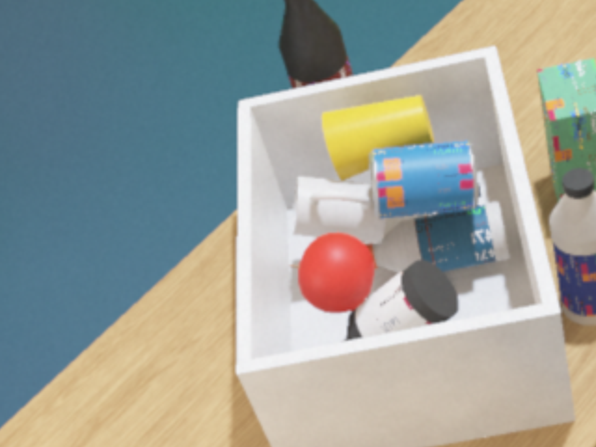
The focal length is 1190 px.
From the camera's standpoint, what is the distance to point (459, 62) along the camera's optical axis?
1336mm

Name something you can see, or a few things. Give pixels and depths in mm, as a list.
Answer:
- can [423, 179]: 1229 mm
- bottle [585, 252]: 1166 mm

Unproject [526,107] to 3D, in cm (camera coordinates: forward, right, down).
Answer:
(151.1, 29.2, -14.9)

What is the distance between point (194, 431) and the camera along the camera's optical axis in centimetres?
128.1

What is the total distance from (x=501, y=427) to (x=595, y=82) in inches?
15.14

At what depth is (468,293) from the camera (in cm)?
131.5

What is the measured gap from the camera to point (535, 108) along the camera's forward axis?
1504 millimetres

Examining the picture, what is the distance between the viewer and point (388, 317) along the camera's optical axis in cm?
115.7

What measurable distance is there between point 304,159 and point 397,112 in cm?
18.1

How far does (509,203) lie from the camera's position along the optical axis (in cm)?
139.5

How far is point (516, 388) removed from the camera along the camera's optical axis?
44.40 inches

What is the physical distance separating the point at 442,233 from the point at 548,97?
186 mm

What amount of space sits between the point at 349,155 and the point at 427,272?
0.189 m

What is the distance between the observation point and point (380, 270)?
54.01 inches

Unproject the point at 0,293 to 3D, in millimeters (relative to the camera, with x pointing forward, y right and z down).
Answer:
(2763, -679, 161)
